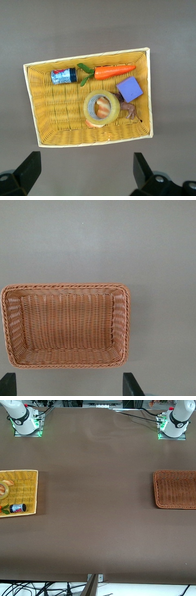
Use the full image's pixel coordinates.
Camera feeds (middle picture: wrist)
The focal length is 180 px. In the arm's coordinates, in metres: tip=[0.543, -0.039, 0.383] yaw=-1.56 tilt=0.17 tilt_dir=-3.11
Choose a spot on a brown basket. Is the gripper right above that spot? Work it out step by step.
Brown basket: at (14, 330)
Spot straight below the gripper: (77, 297)
Error right in the picture: about -0.180 m
Error up in the picture: about -0.085 m
Picture right, in the arm's axes = (cos(yaw), sin(yaw)) = (cos(-1.56), sin(-1.56)) = (0.011, -1.000)
Picture up, in the arm's axes = (-sin(yaw), cos(yaw)) = (1.000, 0.011)
Move = error right * picture right + error up * picture up = -0.180 * (0.011, -1.000) + (-0.085) * (1.000, 0.011) = (-0.087, 0.179) m
Target = tip + move = (0.543, -0.039) + (-0.087, 0.179) = (0.456, 0.140) m
Distance to move = sqrt((-0.087)^2 + 0.179^2) = 0.199 m
Lined up (within 0.02 m)? 0.199 >= 0.02, so no
